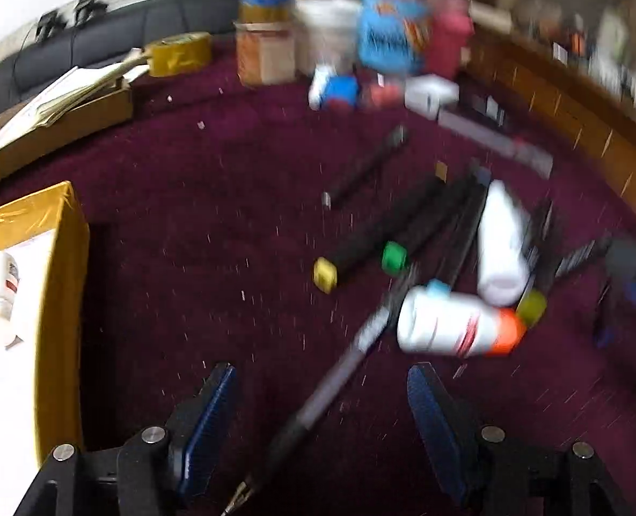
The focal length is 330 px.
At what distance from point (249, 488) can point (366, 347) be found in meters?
0.085

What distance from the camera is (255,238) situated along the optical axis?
7.90 inches

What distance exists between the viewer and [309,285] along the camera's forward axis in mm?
180

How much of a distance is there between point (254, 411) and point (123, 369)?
0.233ft

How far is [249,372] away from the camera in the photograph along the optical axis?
0.476ft

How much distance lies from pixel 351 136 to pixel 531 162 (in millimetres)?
199

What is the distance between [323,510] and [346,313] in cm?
9.9

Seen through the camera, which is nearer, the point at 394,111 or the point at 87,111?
the point at 87,111

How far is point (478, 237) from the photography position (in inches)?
7.84

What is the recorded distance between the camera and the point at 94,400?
0.410 feet

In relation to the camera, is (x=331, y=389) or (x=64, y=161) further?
(x=64, y=161)

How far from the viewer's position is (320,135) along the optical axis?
0.287m

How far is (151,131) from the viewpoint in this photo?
0.290 metres

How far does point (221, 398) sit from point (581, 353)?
0.210 meters

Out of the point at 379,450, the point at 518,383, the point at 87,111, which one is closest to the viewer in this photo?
the point at 379,450

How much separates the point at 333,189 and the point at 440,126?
0.184 metres

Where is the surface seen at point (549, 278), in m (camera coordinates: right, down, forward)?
(0.130, 0.009, 0.153)

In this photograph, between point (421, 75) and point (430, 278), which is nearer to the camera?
point (430, 278)

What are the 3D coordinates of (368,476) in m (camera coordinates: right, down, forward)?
(0.021, 0.091, 0.116)

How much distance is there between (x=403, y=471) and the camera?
11.7cm

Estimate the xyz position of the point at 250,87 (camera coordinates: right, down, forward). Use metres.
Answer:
(-0.081, -0.208, 0.357)

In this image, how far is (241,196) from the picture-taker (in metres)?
0.226

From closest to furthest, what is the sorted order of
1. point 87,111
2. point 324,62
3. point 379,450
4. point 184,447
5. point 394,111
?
point 184,447 < point 379,450 < point 87,111 < point 394,111 < point 324,62
